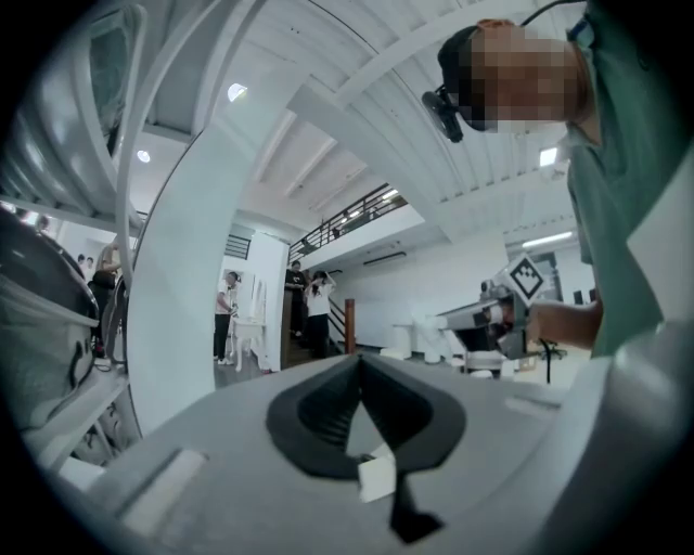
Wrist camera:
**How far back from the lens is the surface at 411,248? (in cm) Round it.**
382 cm.

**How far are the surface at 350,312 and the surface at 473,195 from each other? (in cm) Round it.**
293 cm.

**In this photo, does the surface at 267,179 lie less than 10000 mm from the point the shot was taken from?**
Yes.

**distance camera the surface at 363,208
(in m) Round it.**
3.73 m.

